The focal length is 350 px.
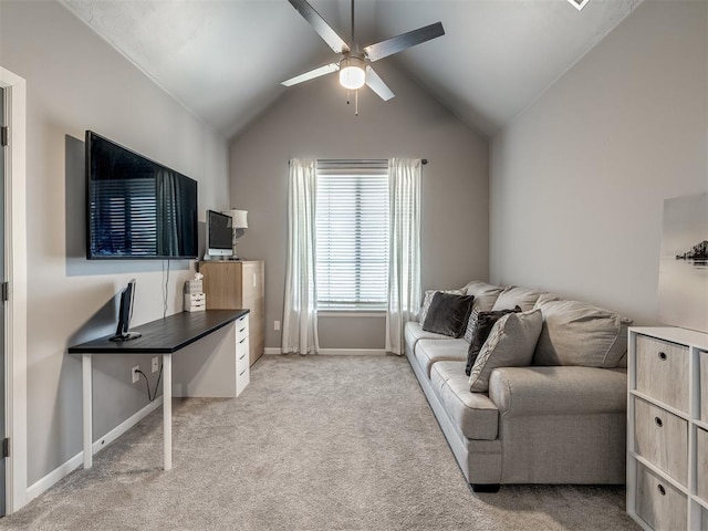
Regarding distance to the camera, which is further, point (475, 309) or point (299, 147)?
point (299, 147)

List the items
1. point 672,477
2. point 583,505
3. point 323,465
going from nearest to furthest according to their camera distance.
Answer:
point 672,477 → point 583,505 → point 323,465

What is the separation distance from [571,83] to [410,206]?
203 cm

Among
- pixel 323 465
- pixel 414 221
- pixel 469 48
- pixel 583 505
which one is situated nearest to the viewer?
pixel 583 505

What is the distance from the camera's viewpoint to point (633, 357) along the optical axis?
64.0 inches

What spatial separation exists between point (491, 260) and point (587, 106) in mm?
2149

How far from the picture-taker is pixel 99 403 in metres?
2.26

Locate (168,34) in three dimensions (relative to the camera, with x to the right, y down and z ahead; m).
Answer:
(-1.36, -1.70, 2.60)

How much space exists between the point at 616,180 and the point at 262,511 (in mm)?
2787

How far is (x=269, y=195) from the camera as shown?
4.49 metres

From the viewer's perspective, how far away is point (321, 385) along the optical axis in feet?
11.1

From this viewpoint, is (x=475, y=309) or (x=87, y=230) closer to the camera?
(x=87, y=230)

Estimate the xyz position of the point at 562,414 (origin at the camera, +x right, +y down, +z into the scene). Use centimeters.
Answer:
(106, 75, 179)

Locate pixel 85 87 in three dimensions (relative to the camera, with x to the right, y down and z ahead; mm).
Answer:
(-1642, -1087, 2160)

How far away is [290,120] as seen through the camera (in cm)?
445

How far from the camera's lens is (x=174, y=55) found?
2.79 meters

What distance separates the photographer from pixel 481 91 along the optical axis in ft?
11.9

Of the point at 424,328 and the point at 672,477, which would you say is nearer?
the point at 672,477

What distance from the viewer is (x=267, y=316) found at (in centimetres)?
452

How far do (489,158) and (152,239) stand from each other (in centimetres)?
386

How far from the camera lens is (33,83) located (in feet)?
5.94

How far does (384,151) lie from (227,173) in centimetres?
199

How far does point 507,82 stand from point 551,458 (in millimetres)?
3098
